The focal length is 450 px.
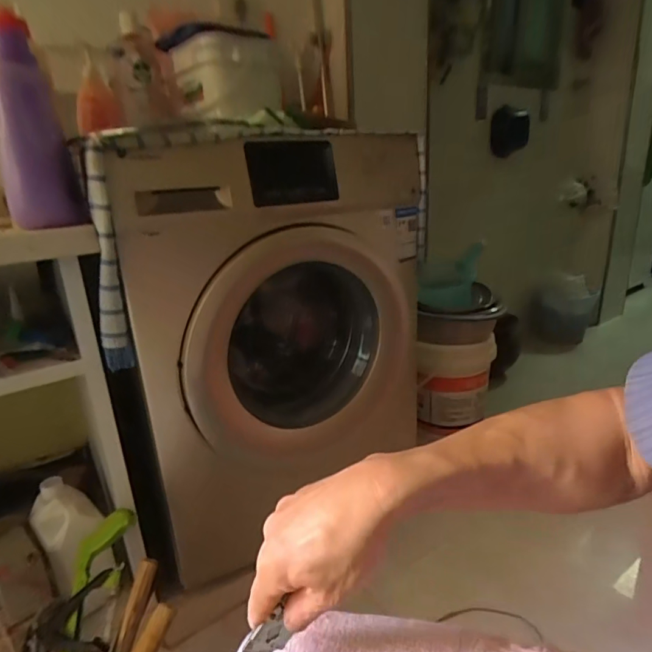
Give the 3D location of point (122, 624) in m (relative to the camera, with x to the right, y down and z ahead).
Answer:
(-0.296, 0.433, 0.658)

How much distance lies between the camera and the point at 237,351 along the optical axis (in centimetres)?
120.6

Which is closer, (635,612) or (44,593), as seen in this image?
(44,593)

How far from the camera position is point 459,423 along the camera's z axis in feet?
4.753

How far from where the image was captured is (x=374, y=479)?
1.017 feet

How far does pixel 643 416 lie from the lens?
32.0cm

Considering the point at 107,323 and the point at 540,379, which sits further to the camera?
the point at 540,379

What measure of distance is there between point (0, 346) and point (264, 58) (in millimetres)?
635

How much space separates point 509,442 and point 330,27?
3.600ft

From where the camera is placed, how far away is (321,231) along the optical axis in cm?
78.3

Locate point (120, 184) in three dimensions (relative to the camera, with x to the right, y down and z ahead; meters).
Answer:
(-0.285, -0.197, 0.629)

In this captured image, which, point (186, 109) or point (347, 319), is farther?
point (347, 319)

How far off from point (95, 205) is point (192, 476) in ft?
1.678

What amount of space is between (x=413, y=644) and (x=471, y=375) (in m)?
1.088

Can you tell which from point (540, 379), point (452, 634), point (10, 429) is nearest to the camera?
point (452, 634)

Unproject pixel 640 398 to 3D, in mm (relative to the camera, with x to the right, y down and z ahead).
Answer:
(228, 52, 327)

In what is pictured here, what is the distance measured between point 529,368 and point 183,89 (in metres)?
1.784

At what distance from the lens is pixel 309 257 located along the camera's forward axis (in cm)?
79.5

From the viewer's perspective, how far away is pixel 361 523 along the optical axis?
295 millimetres

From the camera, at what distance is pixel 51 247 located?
0.640 m

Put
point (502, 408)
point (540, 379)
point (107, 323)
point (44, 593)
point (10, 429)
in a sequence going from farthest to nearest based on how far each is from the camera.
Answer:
point (540, 379) → point (502, 408) → point (10, 429) → point (44, 593) → point (107, 323)

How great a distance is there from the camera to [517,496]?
34.7 centimetres

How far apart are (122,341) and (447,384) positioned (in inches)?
39.33
